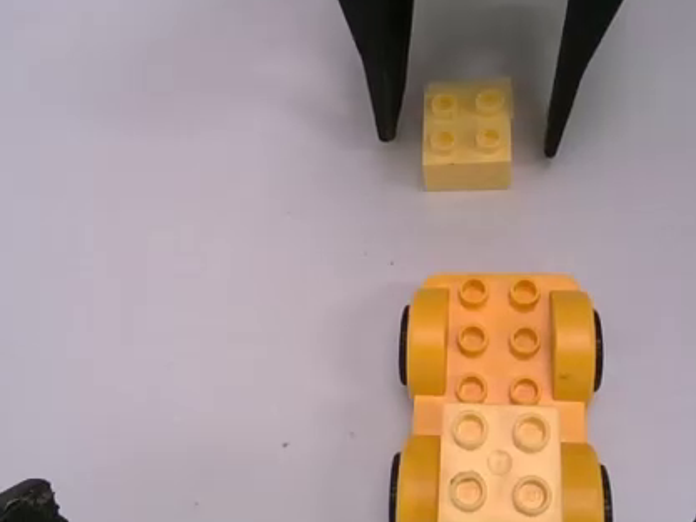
the yellow plastic block at (466, 115) est. width: 1.2 in
depth of the yellow plastic block at (466, 115): 9.5 in
